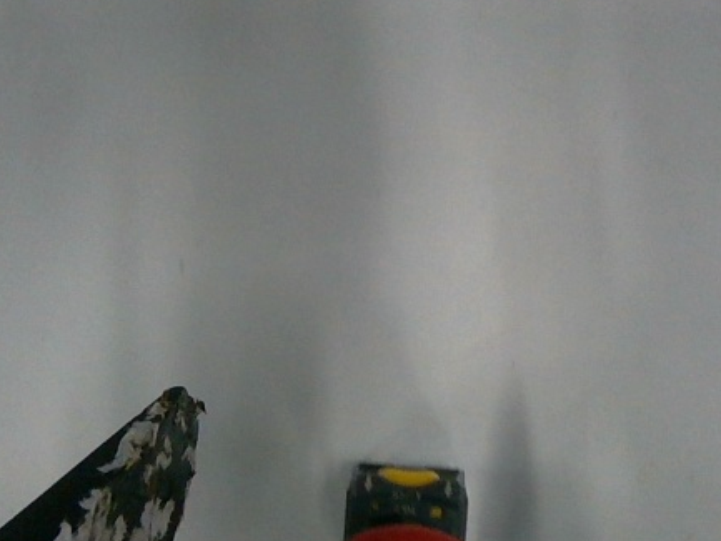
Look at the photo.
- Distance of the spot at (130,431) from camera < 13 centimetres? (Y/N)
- Y
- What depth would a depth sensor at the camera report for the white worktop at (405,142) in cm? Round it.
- around 19 centimetres
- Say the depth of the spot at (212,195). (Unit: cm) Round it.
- around 19 centimetres
